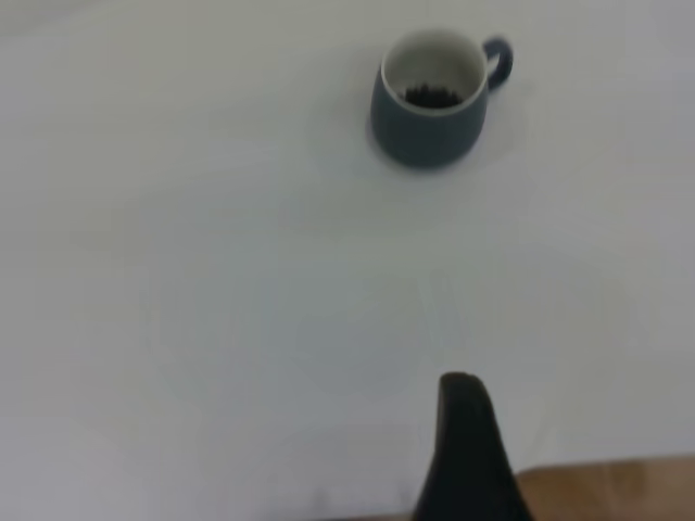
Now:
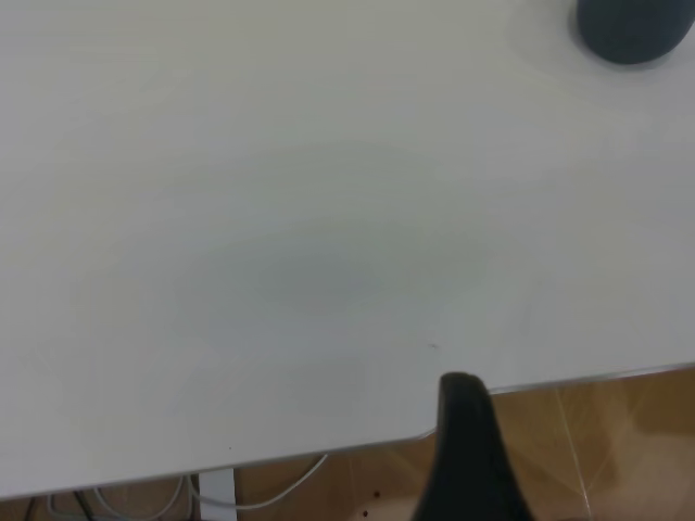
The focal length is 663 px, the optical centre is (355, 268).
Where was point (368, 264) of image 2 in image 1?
[422, 334]
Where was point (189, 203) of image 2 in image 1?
[253, 263]
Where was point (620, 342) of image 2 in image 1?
[666, 429]
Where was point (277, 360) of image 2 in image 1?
[331, 426]
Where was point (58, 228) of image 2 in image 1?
[130, 282]
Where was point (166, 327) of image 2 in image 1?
[228, 386]
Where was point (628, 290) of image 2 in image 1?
[678, 377]
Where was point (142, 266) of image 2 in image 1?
[208, 324]
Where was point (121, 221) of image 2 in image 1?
[189, 279]
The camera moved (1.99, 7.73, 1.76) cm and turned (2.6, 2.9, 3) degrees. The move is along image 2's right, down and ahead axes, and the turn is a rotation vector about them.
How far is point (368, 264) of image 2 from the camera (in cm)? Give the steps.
Match in image 1: (422, 334)
Lens distortion: small
Without the rotation = (422, 334) rotated by (-2.6, -2.9, -3) degrees = (393, 361)
Parallax in y = 361 - 264 = 97 px
Pixels from centre = 361 - 268 = 93 px
Depth = (focal length · move down - pixels from centre · move ahead) / parallax = (663 · 7.73 - 93 · 1.76) / 97 = (5124.99 - 163.68) / 97 = 4961.31 / 97 = 51.1 cm
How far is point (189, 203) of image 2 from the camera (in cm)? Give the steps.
Match in image 1: (253, 263)
Lens distortion: small
Without the rotation = (253, 263) rotated by (-2.6, -2.9, -3) degrees = (219, 299)
Parallax in y = 299 - 203 = 96 px
Pixels from centre = 299 - 268 = 31 px
Depth = (focal length · move down - pixels from centre · move ahead) / parallax = (663 · 7.73 - 31 · 1.76) / 96 = (5124.99 - 54.56) / 96 = 5070.43 / 96 = 52.8 cm
